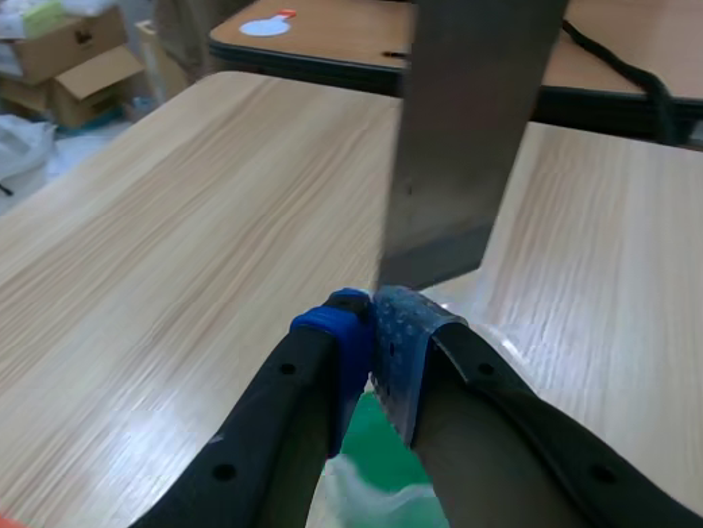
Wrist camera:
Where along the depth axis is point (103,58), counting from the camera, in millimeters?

2073

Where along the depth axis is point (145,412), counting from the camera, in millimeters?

294

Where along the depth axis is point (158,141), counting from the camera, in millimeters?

532

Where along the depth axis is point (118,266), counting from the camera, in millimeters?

388

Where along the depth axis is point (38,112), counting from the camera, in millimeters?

2018

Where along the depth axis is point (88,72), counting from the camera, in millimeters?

2009

